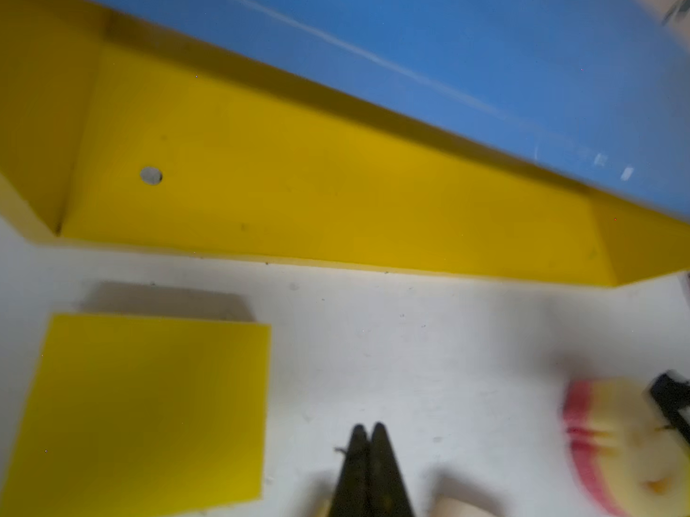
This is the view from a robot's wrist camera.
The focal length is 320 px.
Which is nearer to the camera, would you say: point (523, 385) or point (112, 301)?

point (112, 301)

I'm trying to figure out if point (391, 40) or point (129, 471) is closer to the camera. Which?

point (391, 40)

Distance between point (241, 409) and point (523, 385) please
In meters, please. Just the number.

0.227

